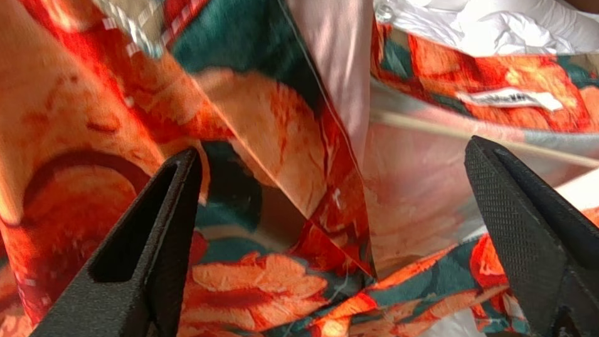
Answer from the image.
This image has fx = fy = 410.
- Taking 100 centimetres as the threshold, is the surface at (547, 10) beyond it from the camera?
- yes
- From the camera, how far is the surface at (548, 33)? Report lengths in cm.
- 156.7 centimetres from the camera.
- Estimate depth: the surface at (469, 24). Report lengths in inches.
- The depth is 69.9 inches.
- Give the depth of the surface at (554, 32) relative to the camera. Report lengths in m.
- About 1.742 metres.
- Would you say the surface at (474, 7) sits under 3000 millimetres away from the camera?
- yes
